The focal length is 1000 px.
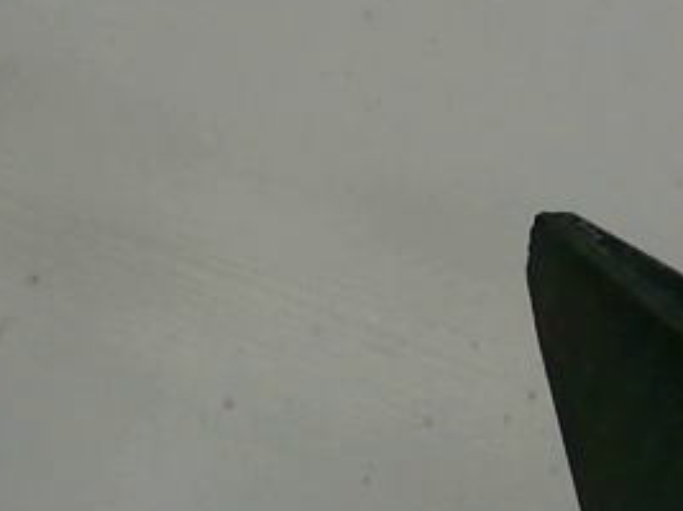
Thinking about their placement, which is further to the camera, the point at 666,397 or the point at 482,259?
the point at 482,259

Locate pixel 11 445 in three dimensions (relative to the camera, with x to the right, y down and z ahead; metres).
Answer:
(-0.123, 0.070, 0.374)

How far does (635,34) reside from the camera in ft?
1.62

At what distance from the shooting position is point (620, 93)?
485mm

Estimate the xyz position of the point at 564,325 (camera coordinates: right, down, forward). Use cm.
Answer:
(3.0, 0.9, 14.0)

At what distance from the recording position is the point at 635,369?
114 mm

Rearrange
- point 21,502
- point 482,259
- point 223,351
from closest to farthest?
point 21,502 < point 223,351 < point 482,259

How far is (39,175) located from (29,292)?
0.05 metres

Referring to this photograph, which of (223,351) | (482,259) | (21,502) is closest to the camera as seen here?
(21,502)

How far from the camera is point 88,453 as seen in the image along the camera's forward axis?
382 millimetres

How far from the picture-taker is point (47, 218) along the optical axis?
1.279ft

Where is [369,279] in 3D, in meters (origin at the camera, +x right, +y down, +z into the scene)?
(0.011, 0.009, 0.429)

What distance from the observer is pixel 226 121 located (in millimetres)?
420

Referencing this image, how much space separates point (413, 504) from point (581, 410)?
0.30m

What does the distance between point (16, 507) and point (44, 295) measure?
7.8 centimetres

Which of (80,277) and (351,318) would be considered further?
(351,318)

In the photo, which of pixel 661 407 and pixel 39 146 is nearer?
pixel 661 407

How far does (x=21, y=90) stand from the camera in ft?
1.29

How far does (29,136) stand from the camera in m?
0.39

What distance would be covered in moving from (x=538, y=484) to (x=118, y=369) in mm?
182

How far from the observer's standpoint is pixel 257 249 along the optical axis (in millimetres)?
416

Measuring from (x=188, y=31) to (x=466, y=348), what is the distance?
18.1 cm

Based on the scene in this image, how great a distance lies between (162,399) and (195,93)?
0.416ft
